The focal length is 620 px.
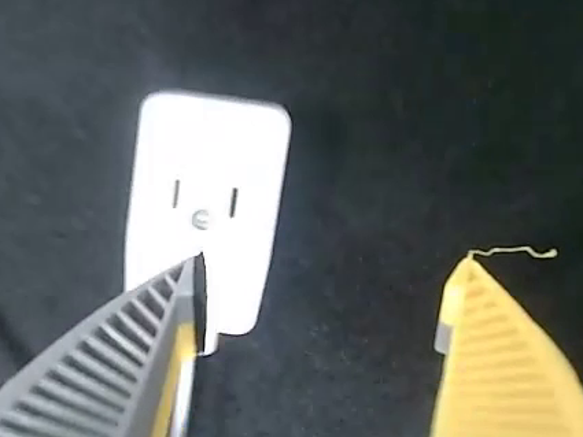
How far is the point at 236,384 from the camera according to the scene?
0.17 metres

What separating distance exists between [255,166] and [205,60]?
32mm

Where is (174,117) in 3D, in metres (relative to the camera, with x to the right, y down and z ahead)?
(-0.025, -0.021, 0.129)

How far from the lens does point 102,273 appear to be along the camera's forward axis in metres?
0.16

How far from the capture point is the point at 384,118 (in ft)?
0.48

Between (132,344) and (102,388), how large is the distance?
1.1 cm

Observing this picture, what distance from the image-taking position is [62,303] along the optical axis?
160 mm

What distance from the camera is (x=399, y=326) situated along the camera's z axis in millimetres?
161

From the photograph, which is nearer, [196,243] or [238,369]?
[196,243]

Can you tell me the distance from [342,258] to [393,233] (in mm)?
14

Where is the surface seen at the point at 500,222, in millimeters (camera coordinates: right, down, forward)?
(49, 1, 154)

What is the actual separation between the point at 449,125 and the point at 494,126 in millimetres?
10

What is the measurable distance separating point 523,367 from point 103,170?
10.1 centimetres

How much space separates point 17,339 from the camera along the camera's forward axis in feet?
0.53

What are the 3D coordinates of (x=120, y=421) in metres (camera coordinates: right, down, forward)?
(-0.024, 0.028, 0.087)

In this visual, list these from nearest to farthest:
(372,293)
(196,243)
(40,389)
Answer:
1. (40,389)
2. (196,243)
3. (372,293)

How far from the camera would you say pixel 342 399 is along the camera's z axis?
16.6 centimetres

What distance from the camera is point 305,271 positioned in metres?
0.16

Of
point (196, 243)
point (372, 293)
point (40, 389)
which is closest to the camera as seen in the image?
point (40, 389)

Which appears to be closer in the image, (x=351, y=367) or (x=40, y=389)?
(x=40, y=389)

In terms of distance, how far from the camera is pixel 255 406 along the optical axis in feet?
0.55

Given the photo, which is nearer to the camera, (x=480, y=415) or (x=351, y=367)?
(x=480, y=415)

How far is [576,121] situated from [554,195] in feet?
0.06
